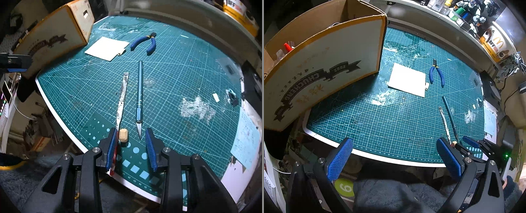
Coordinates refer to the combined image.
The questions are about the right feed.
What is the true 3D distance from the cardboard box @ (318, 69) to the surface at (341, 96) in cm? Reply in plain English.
approx 9.7 centimetres
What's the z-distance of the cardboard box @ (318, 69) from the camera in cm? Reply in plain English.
About 11.4 centimetres.
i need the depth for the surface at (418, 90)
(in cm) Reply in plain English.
Around 25.1 centimetres.
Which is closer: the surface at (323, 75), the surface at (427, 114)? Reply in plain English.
The closer one is the surface at (323, 75).
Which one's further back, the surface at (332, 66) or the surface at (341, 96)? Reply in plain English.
The surface at (341, 96) lies farther out.
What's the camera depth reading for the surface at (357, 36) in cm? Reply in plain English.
About 10.9 centimetres from the camera.
